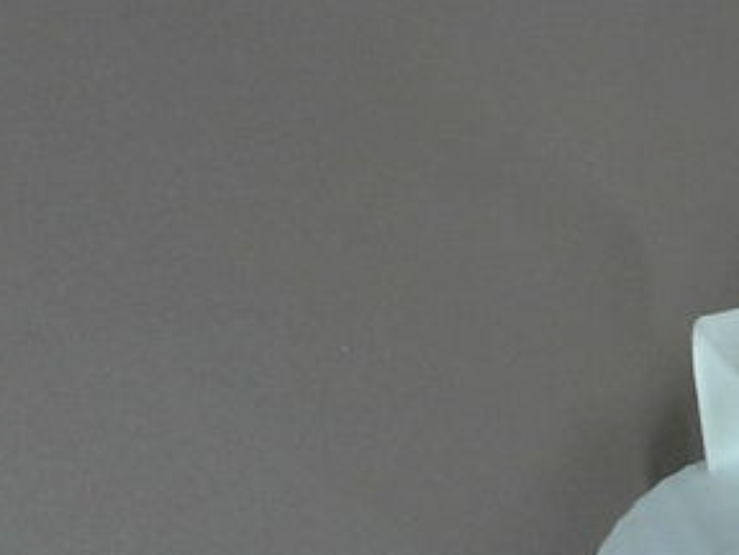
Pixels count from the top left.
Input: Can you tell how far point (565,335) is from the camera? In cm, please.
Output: Point (565,335) lies at roughly 24.2 cm from the camera.
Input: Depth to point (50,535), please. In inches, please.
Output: From the lens, point (50,535) is about 10.3 in away.
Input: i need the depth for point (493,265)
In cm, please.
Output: The distance between the lens and point (493,265) is 24.0 cm.
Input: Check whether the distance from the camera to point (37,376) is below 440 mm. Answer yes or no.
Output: yes
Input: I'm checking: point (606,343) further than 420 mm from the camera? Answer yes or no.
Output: no
